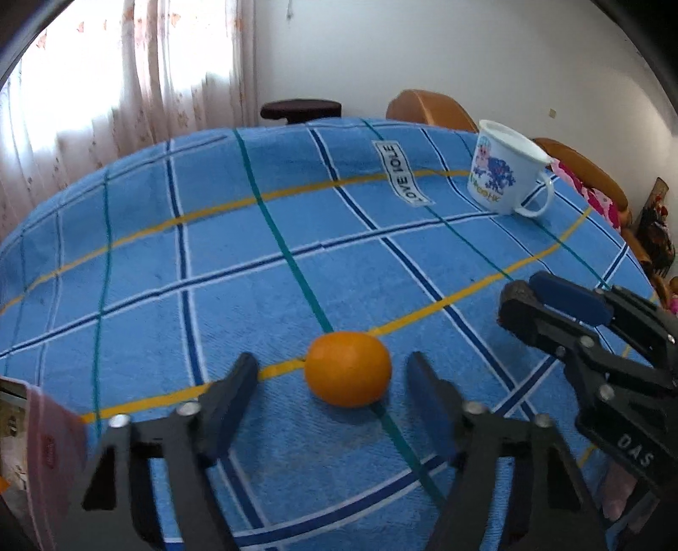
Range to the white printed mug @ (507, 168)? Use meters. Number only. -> 0.213
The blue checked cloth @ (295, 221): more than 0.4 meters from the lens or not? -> no
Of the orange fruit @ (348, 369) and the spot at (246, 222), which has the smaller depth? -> orange fruit @ (348, 369)
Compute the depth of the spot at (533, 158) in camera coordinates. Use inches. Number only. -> 7.4
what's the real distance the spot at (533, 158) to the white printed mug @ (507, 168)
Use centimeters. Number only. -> 3.6
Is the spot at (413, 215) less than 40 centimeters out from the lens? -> yes
